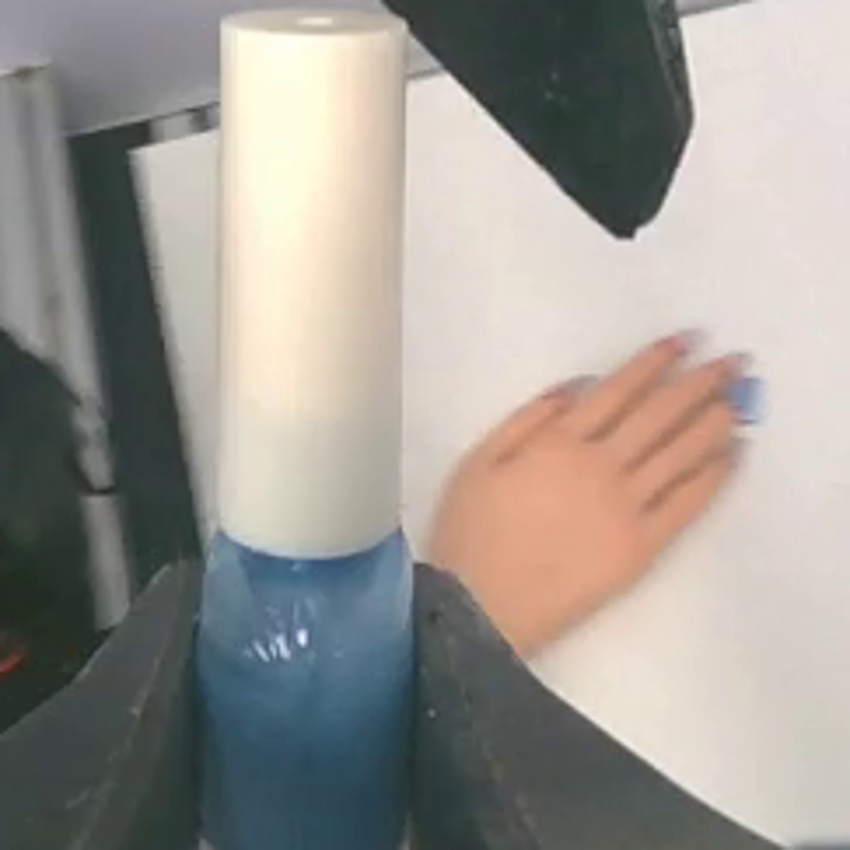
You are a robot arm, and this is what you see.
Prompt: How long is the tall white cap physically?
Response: 4.4cm

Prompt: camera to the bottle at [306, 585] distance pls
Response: 11.7cm

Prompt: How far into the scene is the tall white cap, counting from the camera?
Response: 10.4cm

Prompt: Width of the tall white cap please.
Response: 1.5cm

